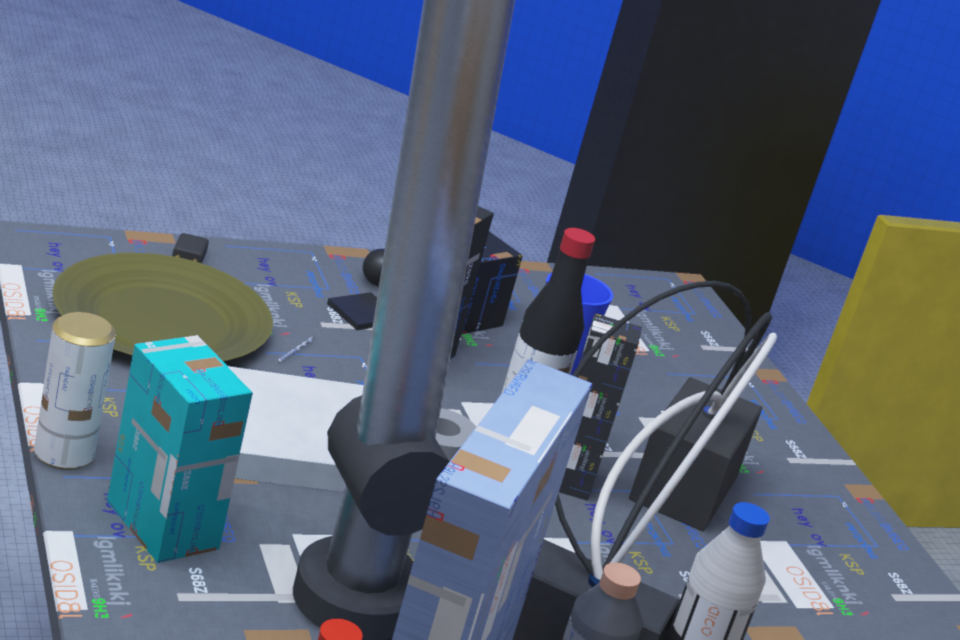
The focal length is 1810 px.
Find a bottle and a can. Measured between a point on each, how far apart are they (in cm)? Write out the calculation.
Bottle: pixel (724, 581), depth ≈ 144.3 cm
Can: pixel (74, 390), depth ≈ 154.6 cm
Gap in the image plane ≈ 56.1 cm
Depth gap = 154.6 - 144.3 = 10.3 cm
Distance = √(gap in the image plane² + depth gap²) = √(56.1² + 10.3²) = 57.0 cm
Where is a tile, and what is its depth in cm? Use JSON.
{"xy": [355, 309], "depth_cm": 196.5}
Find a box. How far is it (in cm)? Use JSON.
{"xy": [600, 402], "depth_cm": 170.2}
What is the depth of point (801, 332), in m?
3.824
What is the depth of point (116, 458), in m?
1.538
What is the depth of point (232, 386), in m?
1.467
